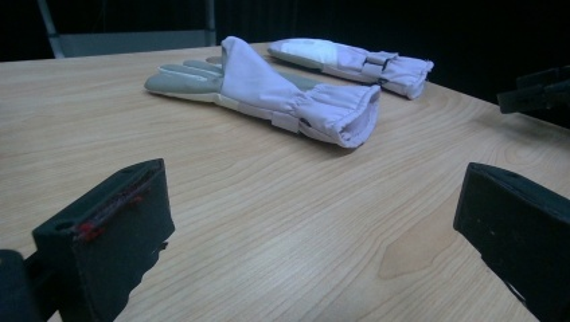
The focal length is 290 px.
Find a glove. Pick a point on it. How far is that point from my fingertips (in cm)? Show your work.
Where the fingertips would meet: at (309, 180), depth ≈ 11.4 cm
Glove: at (389, 70), depth ≈ 39.2 cm
Ahead = object depth − fingertip depth = 39.2 − 11.4 = 27.8 cm
Right of the fingertips ≈ 13.0 cm
Down from the fingertips ≈ -13.0 cm
Distance = √(ahead² + right² + down²) = √(27.8² + 13.0² + (-13.0)²) = 33.3 cm
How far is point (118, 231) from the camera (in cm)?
6.3
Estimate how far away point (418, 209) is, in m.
0.204
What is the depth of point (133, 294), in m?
0.134
